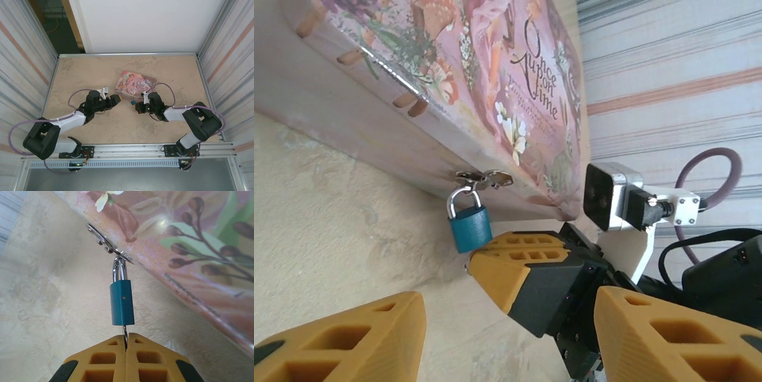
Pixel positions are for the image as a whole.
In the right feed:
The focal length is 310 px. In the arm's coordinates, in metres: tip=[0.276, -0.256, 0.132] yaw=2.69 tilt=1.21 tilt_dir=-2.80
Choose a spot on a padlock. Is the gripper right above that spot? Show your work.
Padlock: at (470, 228)
Going straight down, the gripper lands at: (295, 294)
Error right in the image ~ 0.058 m
Error up in the image ~ 0.036 m
Image right, in the arm's axes = (cos(yaw), sin(yaw)) = (cos(2.69), sin(2.69)) = (-0.900, 0.436)
Image up, in the arm's axes = (-sin(yaw), cos(yaw)) = (-0.436, -0.900)
Move = error right * image right + error up * image up = 0.058 * (-0.900, 0.436) + 0.036 * (-0.436, -0.900) = (-0.068, -0.007) m
New position = tip + move = (0.276, -0.256) + (-0.068, -0.007) = (0.208, -0.263) m
Distance to move = sqrt((-0.068)**2 + (-0.007)**2) = 0.068 m
Lined up (within 0.02 m)? 0.068 >= 0.02, so no
